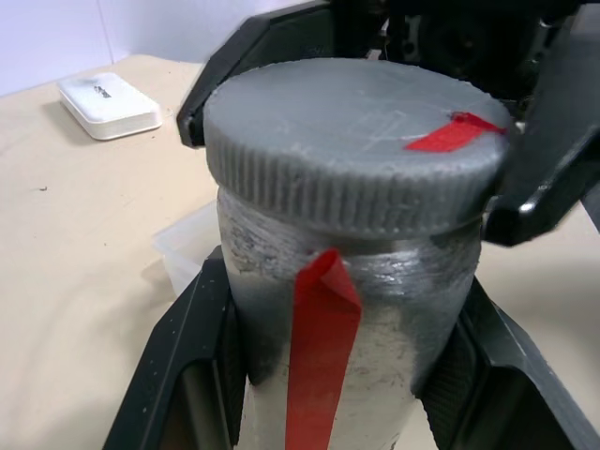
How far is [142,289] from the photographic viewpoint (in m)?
0.237

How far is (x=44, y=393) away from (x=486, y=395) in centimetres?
20.5

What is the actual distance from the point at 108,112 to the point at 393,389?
42.1 centimetres

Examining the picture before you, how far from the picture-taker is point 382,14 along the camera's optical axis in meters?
0.109

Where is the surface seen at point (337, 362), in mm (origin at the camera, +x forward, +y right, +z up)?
(60, 6, -22)

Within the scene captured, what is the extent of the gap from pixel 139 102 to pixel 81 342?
0.993ft

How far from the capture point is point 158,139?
405 mm

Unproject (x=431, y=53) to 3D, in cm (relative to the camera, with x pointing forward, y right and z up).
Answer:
(10.6, 3.8, 5.0)

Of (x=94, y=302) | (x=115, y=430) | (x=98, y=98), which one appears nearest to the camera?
(x=115, y=430)

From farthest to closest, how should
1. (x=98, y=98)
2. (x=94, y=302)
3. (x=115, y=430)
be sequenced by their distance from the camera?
(x=98, y=98) → (x=94, y=302) → (x=115, y=430)

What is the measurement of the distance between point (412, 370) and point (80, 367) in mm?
192

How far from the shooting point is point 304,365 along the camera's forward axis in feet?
0.198

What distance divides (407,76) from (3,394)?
22.7cm

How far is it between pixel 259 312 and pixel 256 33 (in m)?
0.062

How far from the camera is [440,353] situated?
0.220 feet

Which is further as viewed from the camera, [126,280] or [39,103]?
[39,103]

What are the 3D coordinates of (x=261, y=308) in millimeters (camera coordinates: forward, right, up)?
(61, -6, -14)

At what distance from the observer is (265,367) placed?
0.228ft

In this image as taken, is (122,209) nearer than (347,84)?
No

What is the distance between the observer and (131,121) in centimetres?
39.4

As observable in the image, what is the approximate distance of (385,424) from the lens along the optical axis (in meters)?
0.074

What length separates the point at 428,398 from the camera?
0.245ft

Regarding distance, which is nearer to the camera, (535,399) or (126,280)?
(535,399)
